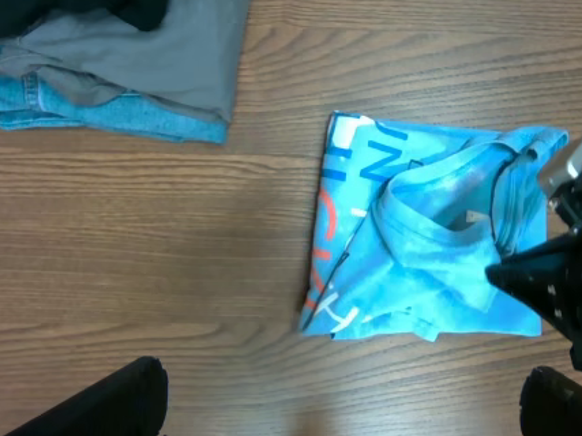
From the fingertips, the distance to the gray garment near [96, 59] comes to 13.9 inches.
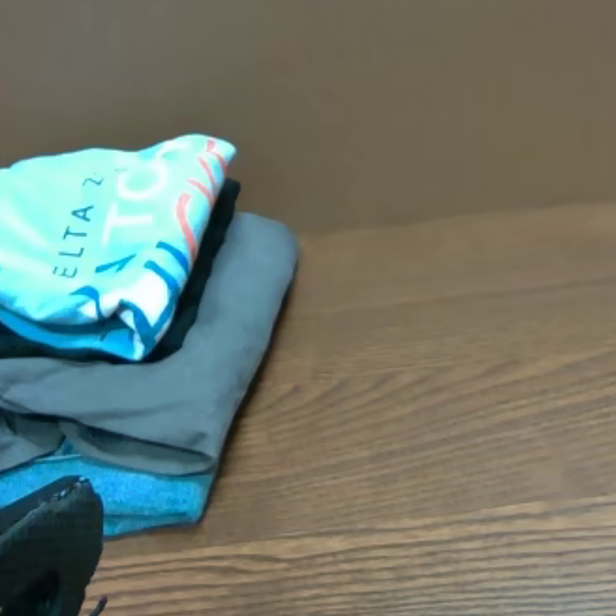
From the fingertips, the distance to the gray garment near [143, 415] comes to 9.9 inches.
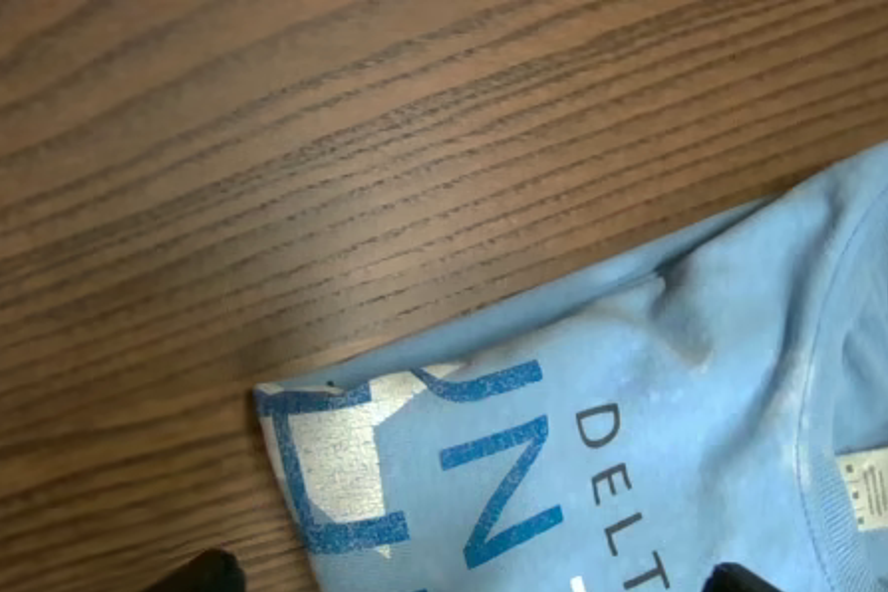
From the fingertips, the distance to the light sky-blue T-shirt near [579, 447] comes to 4.5 inches.
